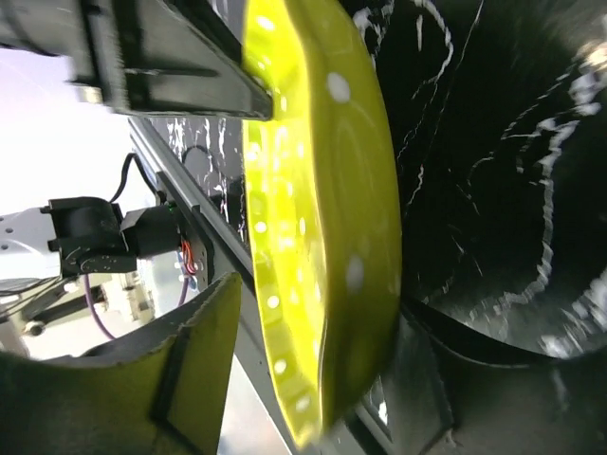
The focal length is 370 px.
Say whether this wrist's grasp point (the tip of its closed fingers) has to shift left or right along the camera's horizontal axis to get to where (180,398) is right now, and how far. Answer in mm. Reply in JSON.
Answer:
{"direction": "left", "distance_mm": 26}

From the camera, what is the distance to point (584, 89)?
0.341ft

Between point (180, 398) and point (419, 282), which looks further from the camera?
point (419, 282)

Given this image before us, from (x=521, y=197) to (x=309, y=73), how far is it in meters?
0.082

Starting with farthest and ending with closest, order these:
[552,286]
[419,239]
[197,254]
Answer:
[197,254] > [419,239] > [552,286]

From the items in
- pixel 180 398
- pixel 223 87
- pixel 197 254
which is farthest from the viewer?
pixel 197 254

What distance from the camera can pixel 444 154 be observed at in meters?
0.147

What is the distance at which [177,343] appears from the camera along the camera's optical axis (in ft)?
0.265

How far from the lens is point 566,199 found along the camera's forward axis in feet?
0.375

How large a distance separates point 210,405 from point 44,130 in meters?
0.814

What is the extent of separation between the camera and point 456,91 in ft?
0.448

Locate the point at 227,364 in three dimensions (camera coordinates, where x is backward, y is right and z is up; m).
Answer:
(-0.125, -0.027, -0.045)

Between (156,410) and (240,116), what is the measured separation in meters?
0.176

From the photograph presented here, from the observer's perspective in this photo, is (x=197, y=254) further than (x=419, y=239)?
Yes

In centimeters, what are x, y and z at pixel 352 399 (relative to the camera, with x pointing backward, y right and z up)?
(-11.5, 1.4, -5.2)

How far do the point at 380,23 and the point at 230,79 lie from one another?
8.5 centimetres

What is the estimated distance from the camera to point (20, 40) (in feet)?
0.660

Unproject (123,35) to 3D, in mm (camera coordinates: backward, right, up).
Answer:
(-183, -92, 98)

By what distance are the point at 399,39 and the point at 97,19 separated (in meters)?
0.145

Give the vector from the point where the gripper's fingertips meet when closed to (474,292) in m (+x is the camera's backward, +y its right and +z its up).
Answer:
(-0.001, 0.070, -0.005)

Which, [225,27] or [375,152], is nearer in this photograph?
[375,152]

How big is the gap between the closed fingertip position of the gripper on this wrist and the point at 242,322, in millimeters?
261

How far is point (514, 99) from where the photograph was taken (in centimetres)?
12.0

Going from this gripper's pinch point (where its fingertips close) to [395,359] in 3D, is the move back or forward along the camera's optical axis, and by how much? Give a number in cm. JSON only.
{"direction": "back", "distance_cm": 4.2}

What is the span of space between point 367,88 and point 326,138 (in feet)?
0.079

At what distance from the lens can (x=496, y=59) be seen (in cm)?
12.2

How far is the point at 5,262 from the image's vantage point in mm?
363
